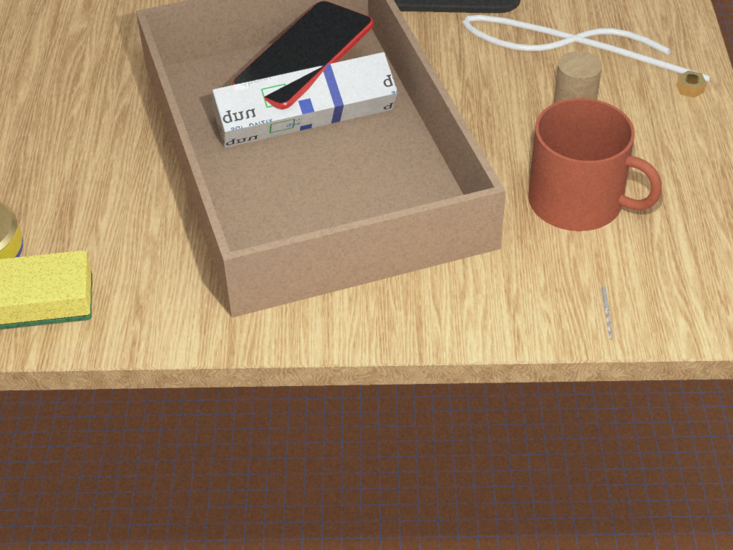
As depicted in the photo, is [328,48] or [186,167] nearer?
[186,167]

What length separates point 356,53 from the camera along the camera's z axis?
141.2cm

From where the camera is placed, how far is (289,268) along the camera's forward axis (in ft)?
3.736

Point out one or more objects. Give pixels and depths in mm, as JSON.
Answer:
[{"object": "phone", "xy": [307, 49], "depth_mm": 1330}, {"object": "nut", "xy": [691, 84], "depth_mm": 1350}]

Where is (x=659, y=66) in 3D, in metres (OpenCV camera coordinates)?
(0.315, -0.224, 1.389)

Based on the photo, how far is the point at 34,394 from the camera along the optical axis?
7.251 ft

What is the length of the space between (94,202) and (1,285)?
15.3 cm

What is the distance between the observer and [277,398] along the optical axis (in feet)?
7.204

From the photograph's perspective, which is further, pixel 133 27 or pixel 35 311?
pixel 133 27

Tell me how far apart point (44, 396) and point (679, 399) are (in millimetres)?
1080

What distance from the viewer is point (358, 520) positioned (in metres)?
2.031

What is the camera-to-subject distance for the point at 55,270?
1159 millimetres

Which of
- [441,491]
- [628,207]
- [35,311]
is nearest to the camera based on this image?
[35,311]

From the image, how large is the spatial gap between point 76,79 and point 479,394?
103.1 cm

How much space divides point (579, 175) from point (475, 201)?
10.1 cm

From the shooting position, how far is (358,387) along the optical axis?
2208mm

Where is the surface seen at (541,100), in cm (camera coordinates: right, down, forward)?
(18.4, -18.3, 135.7)

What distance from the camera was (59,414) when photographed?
2181 mm
